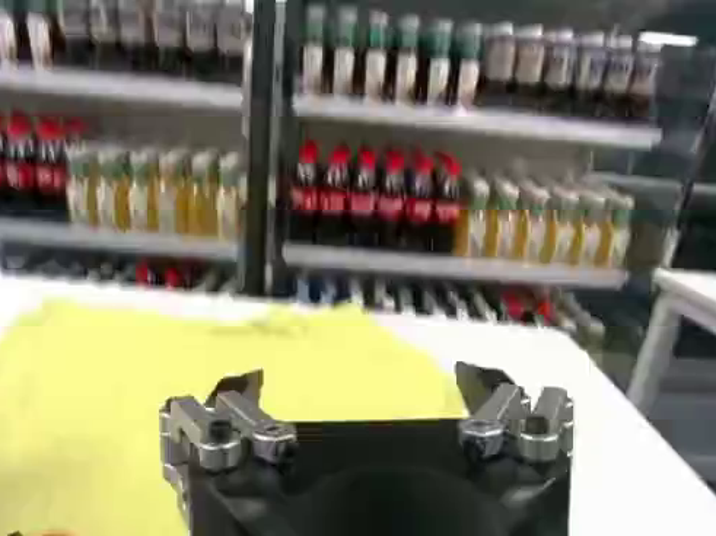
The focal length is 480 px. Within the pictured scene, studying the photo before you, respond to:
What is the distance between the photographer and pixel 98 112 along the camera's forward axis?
1.101m

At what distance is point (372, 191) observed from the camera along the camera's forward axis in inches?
40.26

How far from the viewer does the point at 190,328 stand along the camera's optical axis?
0.485 meters

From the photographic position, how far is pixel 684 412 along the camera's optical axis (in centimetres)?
136.1

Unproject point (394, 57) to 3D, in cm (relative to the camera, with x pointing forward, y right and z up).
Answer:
(103.2, 7.7, 44.6)

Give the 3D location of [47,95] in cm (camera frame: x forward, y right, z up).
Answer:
(108.5, -70.7, 39.2)

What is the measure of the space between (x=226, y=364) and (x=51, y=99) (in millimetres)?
989

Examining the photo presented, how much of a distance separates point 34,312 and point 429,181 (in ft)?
2.552

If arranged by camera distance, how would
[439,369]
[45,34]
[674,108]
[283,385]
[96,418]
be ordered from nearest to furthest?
[96,418]
[283,385]
[439,369]
[45,34]
[674,108]

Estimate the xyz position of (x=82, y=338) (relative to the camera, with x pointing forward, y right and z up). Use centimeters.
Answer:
(44.7, -26.0, -6.7)

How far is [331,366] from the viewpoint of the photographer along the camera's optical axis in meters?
0.454

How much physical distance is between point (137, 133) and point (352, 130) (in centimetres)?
49.7

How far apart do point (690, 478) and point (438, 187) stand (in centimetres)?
76.2

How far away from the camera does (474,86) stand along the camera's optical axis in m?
1.043

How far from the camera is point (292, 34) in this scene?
1.062 metres

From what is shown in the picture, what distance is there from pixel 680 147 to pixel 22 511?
4.307ft

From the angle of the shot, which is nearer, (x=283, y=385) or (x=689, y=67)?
(x=283, y=385)

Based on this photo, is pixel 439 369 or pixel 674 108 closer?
pixel 439 369

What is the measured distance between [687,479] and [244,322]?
41.5 cm

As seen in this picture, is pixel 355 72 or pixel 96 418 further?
pixel 355 72

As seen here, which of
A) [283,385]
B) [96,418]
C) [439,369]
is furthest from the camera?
[439,369]

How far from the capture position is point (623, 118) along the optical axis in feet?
3.836

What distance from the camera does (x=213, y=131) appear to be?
1133mm
